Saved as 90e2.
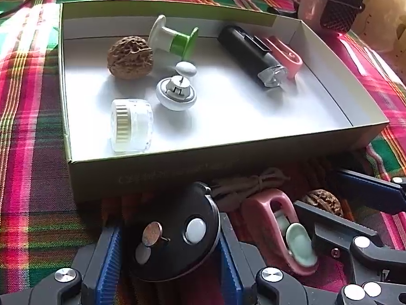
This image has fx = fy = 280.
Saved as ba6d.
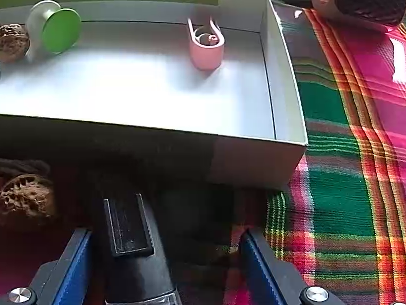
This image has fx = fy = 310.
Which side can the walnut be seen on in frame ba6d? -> Left.
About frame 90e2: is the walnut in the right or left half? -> Left.
